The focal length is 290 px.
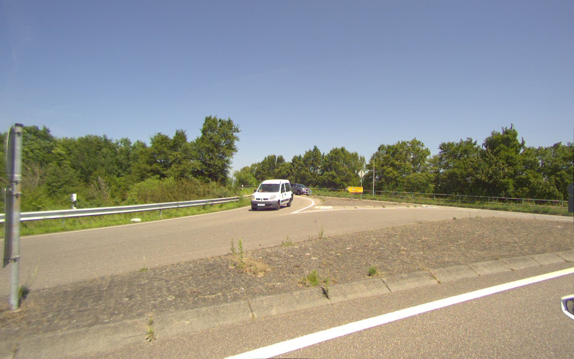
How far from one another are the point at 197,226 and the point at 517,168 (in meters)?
37.7

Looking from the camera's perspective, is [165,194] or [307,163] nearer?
[165,194]

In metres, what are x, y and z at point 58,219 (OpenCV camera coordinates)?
(-8.96, 1.42, 11.42)

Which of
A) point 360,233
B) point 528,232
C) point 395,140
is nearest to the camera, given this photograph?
point 360,233

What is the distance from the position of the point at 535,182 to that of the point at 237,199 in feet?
102

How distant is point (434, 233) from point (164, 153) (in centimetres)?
3276

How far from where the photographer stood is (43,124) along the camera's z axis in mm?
60732

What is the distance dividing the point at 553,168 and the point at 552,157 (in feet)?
3.56

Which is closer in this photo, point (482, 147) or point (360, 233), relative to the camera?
point (360, 233)

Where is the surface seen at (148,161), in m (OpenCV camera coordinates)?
(-16.76, -2.35, 35.12)

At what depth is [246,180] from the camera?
253ft

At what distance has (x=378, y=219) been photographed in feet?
38.7

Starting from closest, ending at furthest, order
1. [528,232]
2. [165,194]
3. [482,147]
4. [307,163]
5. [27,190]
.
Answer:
1. [528,232]
2. [165,194]
3. [27,190]
4. [482,147]
5. [307,163]

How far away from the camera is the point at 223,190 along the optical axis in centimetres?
2356

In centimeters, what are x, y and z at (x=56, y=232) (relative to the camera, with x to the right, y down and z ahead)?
(-751, 159, 949)

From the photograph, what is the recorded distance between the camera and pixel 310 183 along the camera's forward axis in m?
61.6

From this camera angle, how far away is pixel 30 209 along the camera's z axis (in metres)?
27.6

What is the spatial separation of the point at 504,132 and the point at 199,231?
3825 centimetres

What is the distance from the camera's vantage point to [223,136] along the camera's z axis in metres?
37.0

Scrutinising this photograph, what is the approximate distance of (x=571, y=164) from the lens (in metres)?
29.6

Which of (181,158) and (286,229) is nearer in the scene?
(286,229)

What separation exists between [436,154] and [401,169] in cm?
847

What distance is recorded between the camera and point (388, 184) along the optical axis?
144 feet
